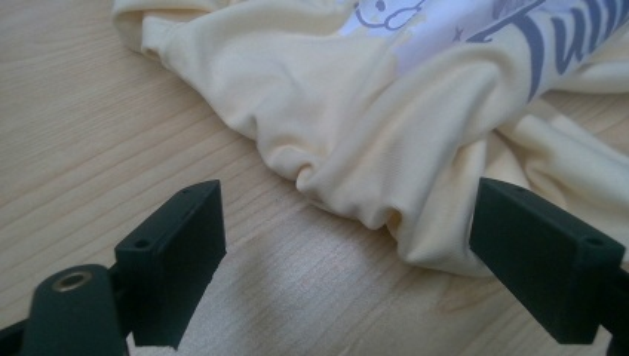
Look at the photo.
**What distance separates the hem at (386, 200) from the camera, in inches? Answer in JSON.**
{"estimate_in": 4}

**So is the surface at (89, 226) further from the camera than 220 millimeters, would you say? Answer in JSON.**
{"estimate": false}

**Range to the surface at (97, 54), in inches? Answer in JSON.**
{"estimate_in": 7}

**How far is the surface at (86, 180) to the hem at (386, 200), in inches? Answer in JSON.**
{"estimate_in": 5}

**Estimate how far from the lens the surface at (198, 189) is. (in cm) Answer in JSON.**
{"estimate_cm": 9}

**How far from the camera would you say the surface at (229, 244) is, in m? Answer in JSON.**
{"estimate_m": 0.12}

